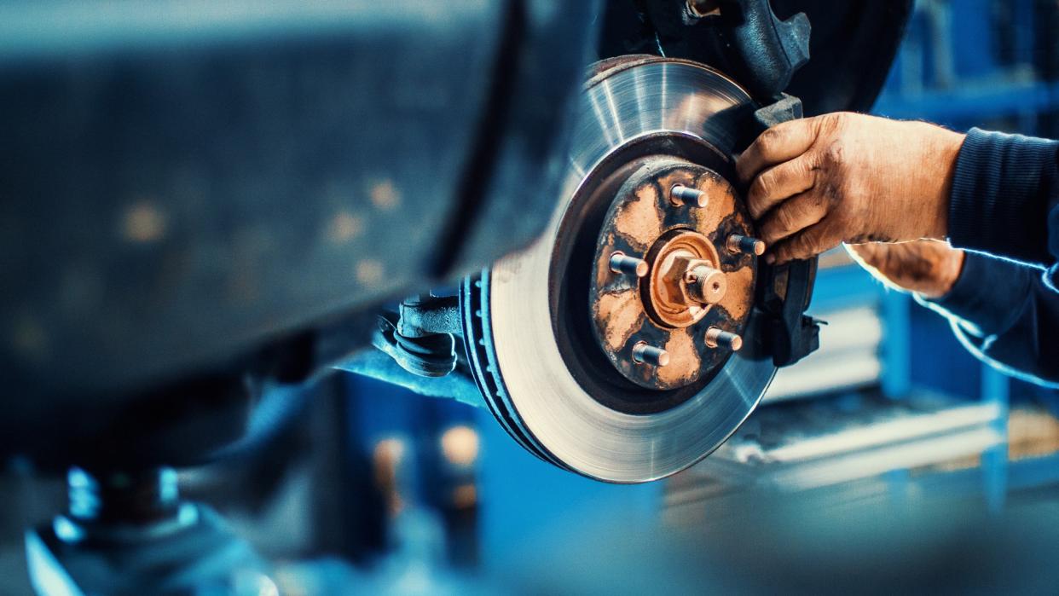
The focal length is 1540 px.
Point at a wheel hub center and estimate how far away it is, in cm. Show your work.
Pixel: (670, 272)
Opposite edges: (666, 389), (674, 158)
Size in the image = √((674 - 666)² + (389 - 158)²) = 231 px
Actual size ≈ 15.5 cm
Distance = focal length · actual size / size in the image = 1540 · 15.5 / 231 = 103.3 cm
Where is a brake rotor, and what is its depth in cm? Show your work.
Pixel: (631, 286)
Opposite edges: (590, 477), (679, 60)
Size in the image = √((679 - 590)² + (477 - 60)²) = 426 px
Actual size ≈ 28.5 cm
Distance = focal length · actual size / size in the image = 1540 · 28.5 / 426 = 103.0 cm
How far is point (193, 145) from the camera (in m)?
0.641
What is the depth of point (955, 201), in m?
1.184
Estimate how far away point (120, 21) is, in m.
0.630
